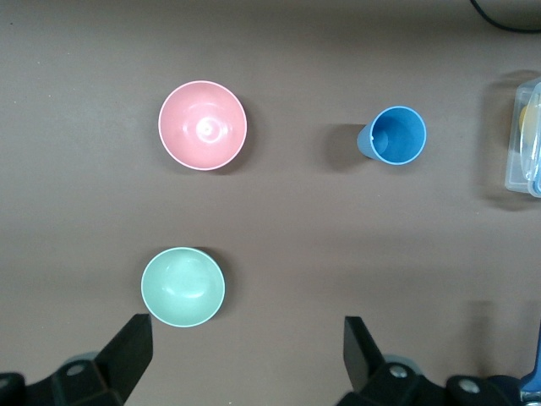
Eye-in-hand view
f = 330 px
(1) Can you see a bowl? Yes or no?
Solution: yes
(2) How far from the camera would you say the spot at (118, 309) is? Use a full sentence.
Solution: Along the camera's viewing axis, the spot at (118, 309) is 22.9 inches out.
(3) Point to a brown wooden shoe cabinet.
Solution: I don't see the brown wooden shoe cabinet anywhere in the frame.
(4) The spot at (28, 236): less than 12 inches from camera? Yes or no?
Solution: no
